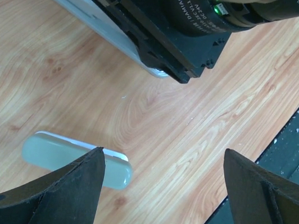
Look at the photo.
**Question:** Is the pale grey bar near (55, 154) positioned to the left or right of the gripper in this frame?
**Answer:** That's left.

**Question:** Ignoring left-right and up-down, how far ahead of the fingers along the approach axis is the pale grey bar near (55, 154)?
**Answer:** Still 3.9 centimetres.

